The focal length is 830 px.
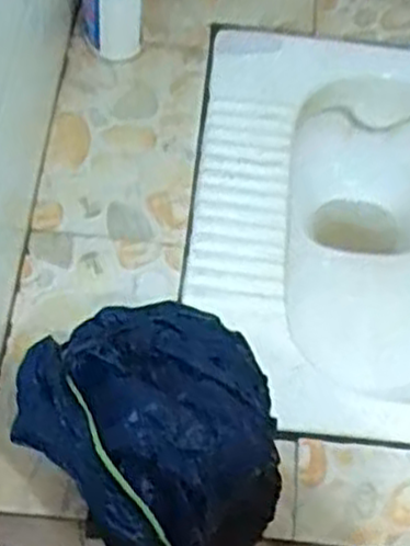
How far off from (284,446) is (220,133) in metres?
0.391

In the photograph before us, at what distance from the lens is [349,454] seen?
703mm

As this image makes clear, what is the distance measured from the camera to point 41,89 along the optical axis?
87.5cm

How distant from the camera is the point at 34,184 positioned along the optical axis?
85.4 centimetres

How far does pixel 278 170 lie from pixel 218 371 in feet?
1.340

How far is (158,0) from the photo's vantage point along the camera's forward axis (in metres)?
1.044

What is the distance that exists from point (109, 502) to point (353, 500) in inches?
9.85

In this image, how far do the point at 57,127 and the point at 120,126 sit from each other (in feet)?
0.223

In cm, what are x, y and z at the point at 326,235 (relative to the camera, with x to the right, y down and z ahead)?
(15.2, -4.4, 107.7)

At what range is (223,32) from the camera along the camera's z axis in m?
1.043

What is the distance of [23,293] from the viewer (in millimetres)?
773

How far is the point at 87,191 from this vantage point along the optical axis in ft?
2.840

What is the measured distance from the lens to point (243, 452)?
0.537 meters

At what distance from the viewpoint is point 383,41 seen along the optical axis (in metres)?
1.078

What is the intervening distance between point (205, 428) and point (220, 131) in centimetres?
49.1

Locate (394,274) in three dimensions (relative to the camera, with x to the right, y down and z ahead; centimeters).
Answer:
(22.4, 0.5, 101.0)

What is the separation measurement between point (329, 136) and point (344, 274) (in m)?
0.178

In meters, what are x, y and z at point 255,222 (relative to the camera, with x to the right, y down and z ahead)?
(0.051, -0.049, 0.869)
